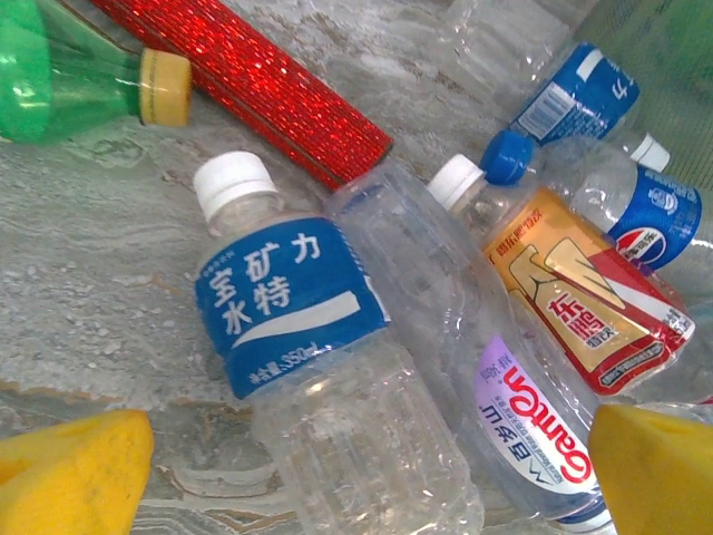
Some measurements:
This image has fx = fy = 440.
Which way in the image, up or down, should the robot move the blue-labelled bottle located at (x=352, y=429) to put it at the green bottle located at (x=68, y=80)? up
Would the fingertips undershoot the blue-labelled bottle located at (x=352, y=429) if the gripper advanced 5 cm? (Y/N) N
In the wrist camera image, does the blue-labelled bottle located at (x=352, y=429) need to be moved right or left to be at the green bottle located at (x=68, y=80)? left
